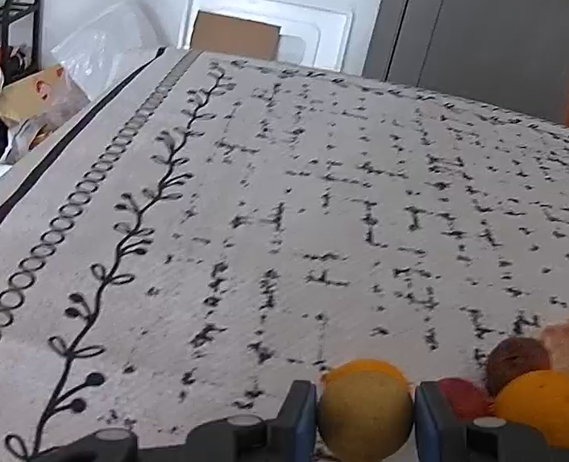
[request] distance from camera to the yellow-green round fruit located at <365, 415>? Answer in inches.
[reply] approx. 5.6 in
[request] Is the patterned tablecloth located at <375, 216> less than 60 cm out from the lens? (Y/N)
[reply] Y
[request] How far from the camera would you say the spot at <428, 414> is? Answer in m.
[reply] approx. 0.119 m
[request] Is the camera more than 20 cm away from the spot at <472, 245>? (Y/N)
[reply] Y
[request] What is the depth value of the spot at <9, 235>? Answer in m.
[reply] approx. 0.243 m
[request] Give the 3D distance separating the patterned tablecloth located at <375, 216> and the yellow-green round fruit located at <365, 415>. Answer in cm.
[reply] approx. 17.1 cm
